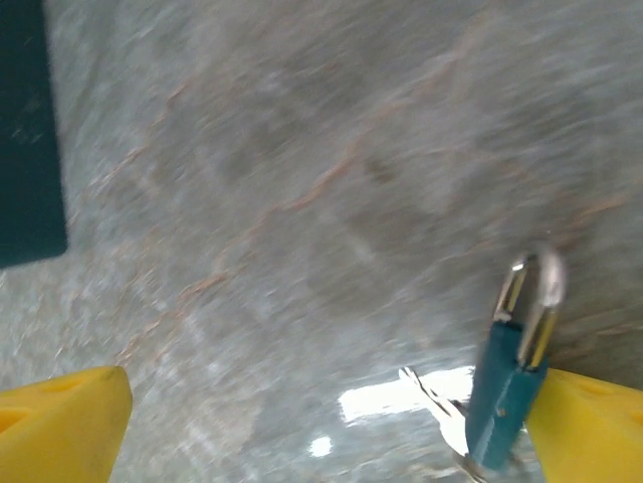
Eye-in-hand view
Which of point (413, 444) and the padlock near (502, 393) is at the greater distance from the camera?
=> Point (413, 444).
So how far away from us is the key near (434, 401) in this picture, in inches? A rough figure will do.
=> About 4 inches.
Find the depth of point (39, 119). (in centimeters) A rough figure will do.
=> About 15 centimeters.
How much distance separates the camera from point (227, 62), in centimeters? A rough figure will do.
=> About 12 centimeters.
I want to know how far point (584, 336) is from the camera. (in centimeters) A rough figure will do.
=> About 9 centimeters.
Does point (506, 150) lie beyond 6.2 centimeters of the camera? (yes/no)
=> Yes.
